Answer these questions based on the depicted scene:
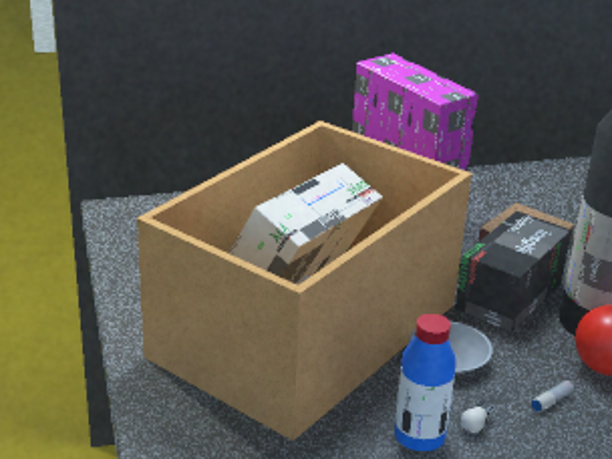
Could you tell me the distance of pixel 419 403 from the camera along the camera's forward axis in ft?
3.195

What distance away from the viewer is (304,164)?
3.997 ft

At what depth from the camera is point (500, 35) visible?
65.08 inches

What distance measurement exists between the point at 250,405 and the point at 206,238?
190 millimetres

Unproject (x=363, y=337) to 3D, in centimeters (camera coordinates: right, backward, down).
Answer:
(5.7, -105.2, 10.7)

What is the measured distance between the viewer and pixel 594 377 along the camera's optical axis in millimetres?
1112

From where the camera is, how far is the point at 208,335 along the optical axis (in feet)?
3.354

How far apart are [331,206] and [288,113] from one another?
551mm

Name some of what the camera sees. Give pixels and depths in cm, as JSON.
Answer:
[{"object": "box", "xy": [512, 270], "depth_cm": 114.7}]

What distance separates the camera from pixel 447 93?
121.2 cm

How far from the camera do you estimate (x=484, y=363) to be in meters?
1.095

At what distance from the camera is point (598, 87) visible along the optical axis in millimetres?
1748

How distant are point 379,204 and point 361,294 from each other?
218mm

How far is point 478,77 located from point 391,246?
2.366 feet

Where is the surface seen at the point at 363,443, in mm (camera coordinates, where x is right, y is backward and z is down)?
(54, -1007, 204)
